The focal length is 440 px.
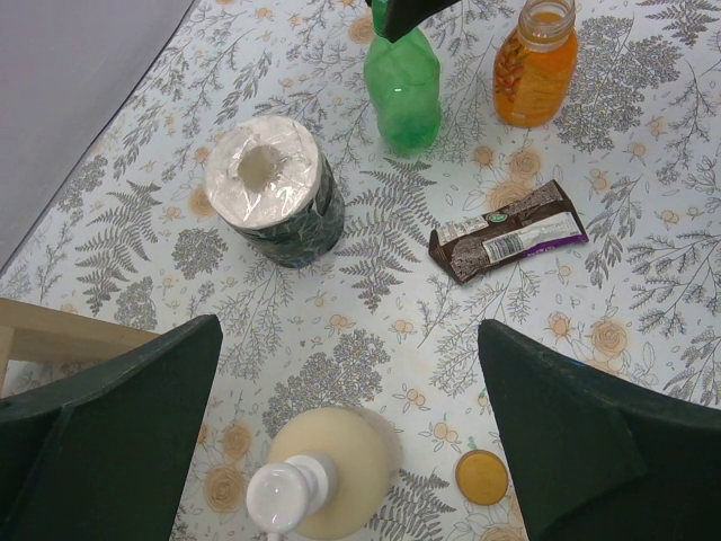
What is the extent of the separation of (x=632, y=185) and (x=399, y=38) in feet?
0.802

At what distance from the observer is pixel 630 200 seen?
38.5 centimetres

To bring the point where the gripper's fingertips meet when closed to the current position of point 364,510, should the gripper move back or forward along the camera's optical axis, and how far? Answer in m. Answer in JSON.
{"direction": "forward", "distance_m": 0.108}

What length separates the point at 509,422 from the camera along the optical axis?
12.0cm

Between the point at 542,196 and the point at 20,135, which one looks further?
the point at 20,135

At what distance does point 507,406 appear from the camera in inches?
4.80

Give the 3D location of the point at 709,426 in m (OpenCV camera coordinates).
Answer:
(0.050, 0.021, 0.061)

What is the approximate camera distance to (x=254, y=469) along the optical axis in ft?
1.274

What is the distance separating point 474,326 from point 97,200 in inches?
17.41

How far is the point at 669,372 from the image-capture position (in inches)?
13.48

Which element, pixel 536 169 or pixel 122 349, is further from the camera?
pixel 536 169

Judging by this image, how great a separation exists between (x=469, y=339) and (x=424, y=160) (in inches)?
7.08

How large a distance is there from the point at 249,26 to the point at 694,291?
1.782 feet

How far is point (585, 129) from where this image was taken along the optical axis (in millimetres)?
412

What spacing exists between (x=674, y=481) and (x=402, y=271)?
352 mm

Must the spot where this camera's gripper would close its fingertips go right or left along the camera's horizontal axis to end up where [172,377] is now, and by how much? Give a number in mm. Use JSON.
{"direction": "left", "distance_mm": 45}

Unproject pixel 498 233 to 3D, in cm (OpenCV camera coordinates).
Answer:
(12.6, -3.5, 37.9)

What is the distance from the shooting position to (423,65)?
335 mm

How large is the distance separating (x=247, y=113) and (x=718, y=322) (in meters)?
0.488

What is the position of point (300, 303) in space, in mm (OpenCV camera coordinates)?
(-49, 28, 422)

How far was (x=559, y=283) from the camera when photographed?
37.8 centimetres

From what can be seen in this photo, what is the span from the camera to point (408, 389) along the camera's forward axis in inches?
14.96

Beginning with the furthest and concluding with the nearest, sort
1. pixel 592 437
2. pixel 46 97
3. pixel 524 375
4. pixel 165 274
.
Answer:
pixel 46 97, pixel 165 274, pixel 524 375, pixel 592 437

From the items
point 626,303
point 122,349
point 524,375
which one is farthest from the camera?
point 626,303

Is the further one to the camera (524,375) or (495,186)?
(495,186)

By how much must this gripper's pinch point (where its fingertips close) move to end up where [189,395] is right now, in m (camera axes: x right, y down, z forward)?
(-0.045, 0.016, -0.024)

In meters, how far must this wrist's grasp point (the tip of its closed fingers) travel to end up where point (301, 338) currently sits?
0.270
